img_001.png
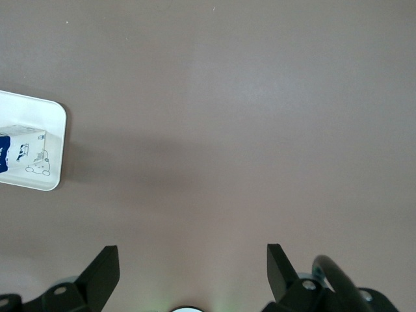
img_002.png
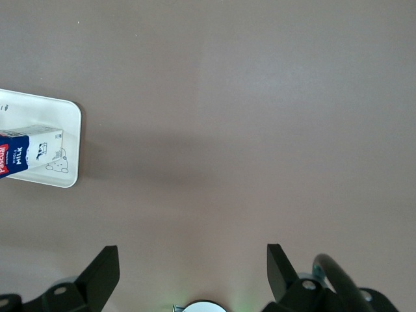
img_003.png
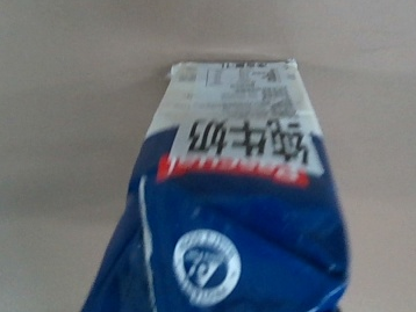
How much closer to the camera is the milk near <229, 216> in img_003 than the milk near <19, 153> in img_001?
15.8 inches.
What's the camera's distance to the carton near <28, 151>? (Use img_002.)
20.3 inches.
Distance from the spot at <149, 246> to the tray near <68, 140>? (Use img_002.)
13.4 inches.
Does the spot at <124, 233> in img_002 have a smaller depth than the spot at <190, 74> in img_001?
No.
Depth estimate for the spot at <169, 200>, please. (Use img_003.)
4.8 inches.
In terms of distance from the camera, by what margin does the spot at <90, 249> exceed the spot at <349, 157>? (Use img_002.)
3.9 inches.
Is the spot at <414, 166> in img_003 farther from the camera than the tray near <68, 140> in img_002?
No.
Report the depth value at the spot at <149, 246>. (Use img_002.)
26.2 inches.
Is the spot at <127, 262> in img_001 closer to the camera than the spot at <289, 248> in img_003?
No.
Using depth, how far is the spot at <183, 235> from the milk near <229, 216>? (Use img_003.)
0.5 inches.
